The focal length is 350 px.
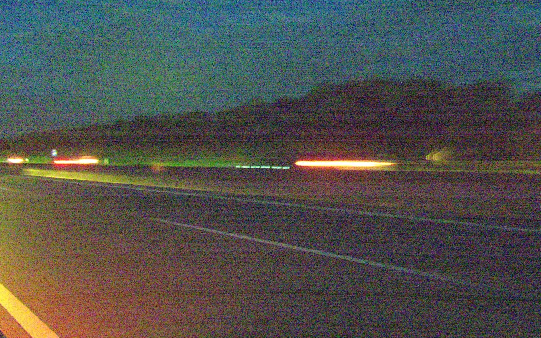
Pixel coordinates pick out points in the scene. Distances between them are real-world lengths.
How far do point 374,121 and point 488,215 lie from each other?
96.1 feet

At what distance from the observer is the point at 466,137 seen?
2974 centimetres

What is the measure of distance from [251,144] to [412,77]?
21.1 metres

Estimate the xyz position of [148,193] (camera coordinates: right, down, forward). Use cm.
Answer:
(-489, 95, 1384)

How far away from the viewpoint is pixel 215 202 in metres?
11.0

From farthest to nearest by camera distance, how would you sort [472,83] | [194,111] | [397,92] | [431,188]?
[194,111], [472,83], [397,92], [431,188]

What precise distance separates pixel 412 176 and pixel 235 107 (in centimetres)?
4723

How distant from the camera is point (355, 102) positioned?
4050 cm

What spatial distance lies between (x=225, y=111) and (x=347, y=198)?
157ft

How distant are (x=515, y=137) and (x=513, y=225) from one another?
25.0m

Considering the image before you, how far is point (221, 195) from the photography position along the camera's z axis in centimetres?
1266

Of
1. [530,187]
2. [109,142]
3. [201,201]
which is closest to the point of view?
[530,187]

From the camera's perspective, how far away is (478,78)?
3793 cm

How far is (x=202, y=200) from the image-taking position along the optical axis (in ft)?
37.3

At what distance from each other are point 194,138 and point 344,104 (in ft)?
83.0

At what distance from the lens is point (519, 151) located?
25.8 meters

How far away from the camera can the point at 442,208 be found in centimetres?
856

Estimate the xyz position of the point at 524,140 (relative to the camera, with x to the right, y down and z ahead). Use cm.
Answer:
(1901, -211, 2650)

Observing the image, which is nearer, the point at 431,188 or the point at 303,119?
the point at 431,188

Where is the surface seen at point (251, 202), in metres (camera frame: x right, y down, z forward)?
(-0.59, 1.00, 10.73)

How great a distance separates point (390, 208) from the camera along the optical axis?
30.0ft

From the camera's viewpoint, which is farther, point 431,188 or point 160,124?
point 160,124

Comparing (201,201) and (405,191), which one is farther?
(201,201)
